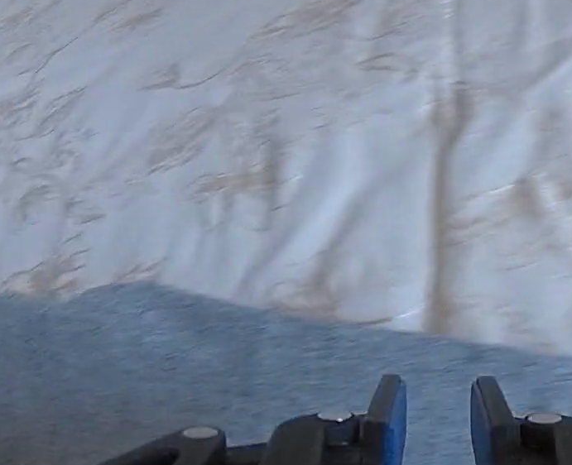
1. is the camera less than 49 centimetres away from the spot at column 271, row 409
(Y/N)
Y
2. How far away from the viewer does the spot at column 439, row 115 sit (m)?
0.36
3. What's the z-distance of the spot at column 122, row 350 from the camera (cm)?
32
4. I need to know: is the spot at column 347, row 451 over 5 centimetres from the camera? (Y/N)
Y
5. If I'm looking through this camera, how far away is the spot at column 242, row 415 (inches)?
11
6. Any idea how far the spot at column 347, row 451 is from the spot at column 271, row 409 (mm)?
190
